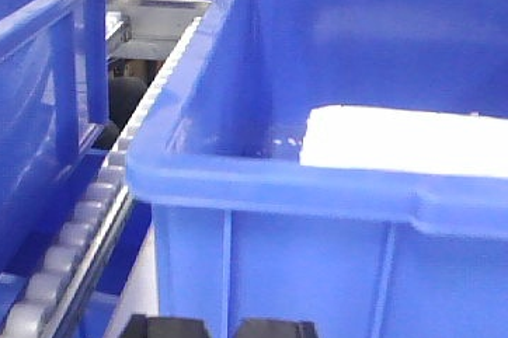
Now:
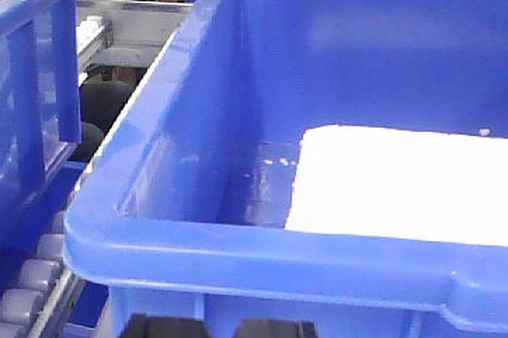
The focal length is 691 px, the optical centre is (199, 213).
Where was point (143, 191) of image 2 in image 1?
[182, 141]
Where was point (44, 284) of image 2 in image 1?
[81, 243]
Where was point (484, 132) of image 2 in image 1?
[474, 113]
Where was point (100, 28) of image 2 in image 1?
[119, 23]
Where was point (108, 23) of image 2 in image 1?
[127, 18]
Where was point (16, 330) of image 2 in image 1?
[58, 280]
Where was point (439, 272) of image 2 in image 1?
[409, 190]
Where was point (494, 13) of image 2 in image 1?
[483, 6]
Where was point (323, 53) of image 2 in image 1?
[328, 43]
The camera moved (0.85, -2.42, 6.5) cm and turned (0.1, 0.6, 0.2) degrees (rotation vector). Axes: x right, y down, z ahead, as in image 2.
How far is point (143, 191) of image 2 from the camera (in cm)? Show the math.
In image 1: (182, 141)
Lens distortion: small
Corrected for the turn = (182, 141) rotated by (-0.1, -0.6, -0.2) degrees = (175, 142)
Disparity in y = 142 - 191 = -49 px
Pixels from centre = 142 - 213 = -71 px
Depth = (focal length · move down - pixels from centre · move ahead) / disparity = (691 · (-2.42) - (-71) · 6.5) / (-49) = (-1672.22 - (-461.5)) / (-49) = -1210.72 / (-49) = 24.7 cm
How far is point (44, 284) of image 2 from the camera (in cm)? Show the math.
In image 1: (81, 243)
Lens distortion: small
Corrected for the turn = (81, 243) rotated by (-0.1, -0.6, -0.2) degrees = (74, 245)
Disparity in y = 245 - 284 = -39 px
Pixels from centre = 245 - 213 = 32 px
Depth = (focal length · move down - pixels from centre · move ahead) / disparity = (691 · (-2.42) - 32 · 6.5) / (-39) = (-1672.22 - 208) / (-39) = -1880.22 / (-39) = 48.2 cm
